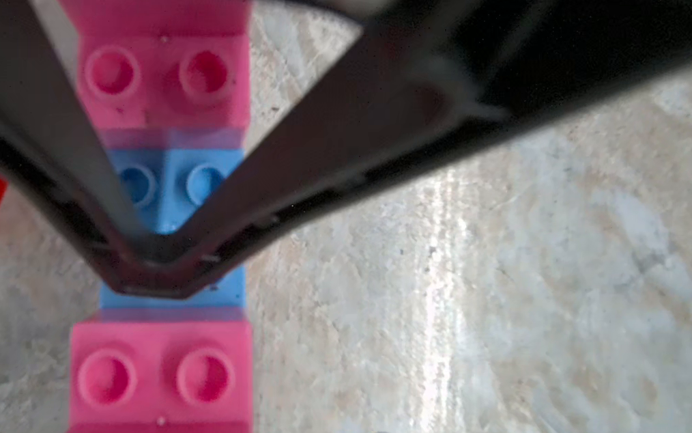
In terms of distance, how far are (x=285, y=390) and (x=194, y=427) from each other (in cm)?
7.0

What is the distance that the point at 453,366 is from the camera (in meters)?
0.152

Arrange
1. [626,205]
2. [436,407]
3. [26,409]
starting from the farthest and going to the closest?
[626,205] → [436,407] → [26,409]

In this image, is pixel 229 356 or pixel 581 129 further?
pixel 581 129

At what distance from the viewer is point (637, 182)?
0.173 m

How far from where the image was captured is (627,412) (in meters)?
0.168

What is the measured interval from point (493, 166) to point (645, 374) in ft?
0.244

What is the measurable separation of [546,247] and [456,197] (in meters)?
0.031

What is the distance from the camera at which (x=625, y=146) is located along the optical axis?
0.565 ft

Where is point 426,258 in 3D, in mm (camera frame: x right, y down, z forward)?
(22, 12, 151)

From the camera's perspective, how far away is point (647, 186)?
0.569 feet

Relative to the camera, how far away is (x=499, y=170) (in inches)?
6.27

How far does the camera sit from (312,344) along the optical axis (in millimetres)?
140

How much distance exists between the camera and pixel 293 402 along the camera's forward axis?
0.137 m

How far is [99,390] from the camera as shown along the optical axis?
2.63 inches

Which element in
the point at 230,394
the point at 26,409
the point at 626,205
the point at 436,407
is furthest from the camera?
the point at 626,205

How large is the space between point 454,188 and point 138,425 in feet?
0.376

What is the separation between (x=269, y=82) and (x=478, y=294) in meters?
0.088

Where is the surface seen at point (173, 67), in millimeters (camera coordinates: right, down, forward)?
(-29, -24, 72)

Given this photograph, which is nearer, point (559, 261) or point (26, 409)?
point (26, 409)

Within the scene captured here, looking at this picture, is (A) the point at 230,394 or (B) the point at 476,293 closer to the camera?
(A) the point at 230,394

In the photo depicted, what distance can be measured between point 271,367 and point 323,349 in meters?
0.016

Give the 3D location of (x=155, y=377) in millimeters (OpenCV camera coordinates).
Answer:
(-31, 24, 70)
